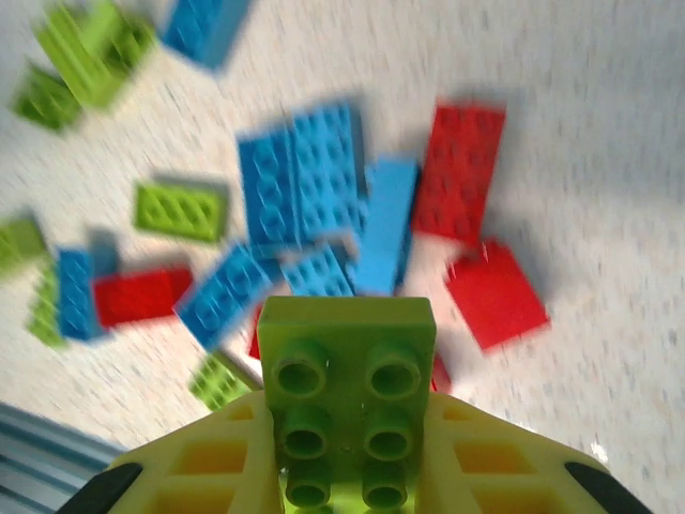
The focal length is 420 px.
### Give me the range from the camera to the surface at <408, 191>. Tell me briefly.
18.8 cm or so.

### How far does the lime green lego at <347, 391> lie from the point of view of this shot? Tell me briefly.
Approximately 7.7 cm.

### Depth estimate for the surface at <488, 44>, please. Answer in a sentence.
It's 19.9 cm away.

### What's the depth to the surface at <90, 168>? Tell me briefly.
About 29.3 cm from the camera.

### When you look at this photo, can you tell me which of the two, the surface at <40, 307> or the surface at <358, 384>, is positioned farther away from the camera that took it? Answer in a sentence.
My answer is the surface at <40, 307>.

